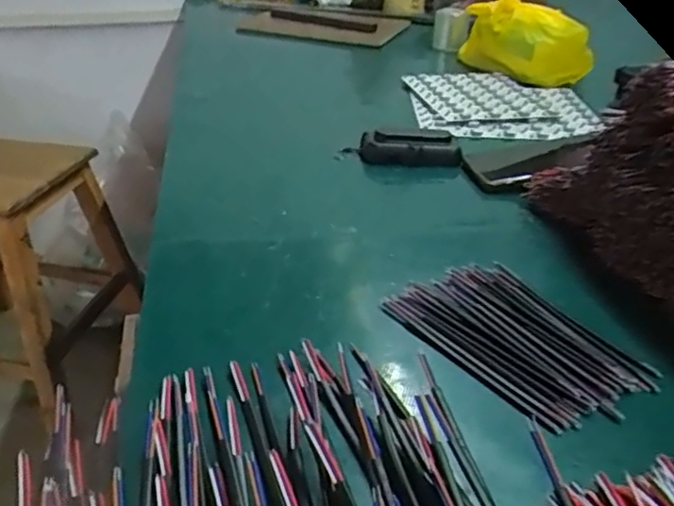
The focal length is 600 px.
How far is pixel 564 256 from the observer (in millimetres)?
526

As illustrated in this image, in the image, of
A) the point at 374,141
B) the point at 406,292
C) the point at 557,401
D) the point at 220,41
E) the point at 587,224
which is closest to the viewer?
the point at 557,401

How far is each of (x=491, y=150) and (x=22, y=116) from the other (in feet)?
3.94

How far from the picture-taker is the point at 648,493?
0.29 m

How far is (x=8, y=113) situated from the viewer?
1.41m

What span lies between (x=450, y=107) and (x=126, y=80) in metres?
0.95

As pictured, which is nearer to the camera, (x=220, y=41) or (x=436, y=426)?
(x=436, y=426)

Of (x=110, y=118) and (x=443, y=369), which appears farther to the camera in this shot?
(x=110, y=118)

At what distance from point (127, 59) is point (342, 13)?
0.53 meters

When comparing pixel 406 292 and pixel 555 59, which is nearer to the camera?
pixel 406 292

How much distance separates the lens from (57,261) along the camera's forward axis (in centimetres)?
141.3

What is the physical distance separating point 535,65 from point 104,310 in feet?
3.76

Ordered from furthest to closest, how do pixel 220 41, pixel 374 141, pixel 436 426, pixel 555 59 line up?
pixel 220 41
pixel 555 59
pixel 374 141
pixel 436 426

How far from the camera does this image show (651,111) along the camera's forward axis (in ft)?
1.35

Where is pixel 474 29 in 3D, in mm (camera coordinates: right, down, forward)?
(207, -336, 900)

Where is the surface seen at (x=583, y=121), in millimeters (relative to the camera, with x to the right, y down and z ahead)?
(304, -162, 736)

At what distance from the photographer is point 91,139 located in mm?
1408

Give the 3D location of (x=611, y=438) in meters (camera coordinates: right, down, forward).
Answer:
(0.147, 0.099, 0.320)

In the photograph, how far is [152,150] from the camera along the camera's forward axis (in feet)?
4.61

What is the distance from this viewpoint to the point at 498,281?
0.43 m

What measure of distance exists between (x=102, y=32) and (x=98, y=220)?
47.9cm

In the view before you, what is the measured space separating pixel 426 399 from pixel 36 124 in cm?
142.4

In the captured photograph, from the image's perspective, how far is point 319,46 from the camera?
107.0 centimetres
